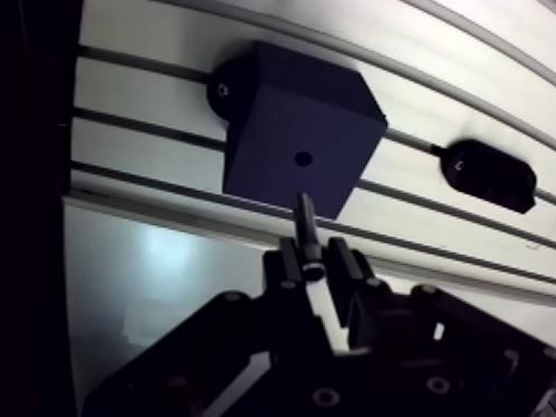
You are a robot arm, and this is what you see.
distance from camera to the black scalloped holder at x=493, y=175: 30.9 cm
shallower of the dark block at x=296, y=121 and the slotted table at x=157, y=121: the dark block
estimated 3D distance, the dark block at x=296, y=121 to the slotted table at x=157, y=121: 12.2 cm
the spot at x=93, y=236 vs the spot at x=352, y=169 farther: the spot at x=93, y=236
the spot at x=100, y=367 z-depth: 50.8 cm
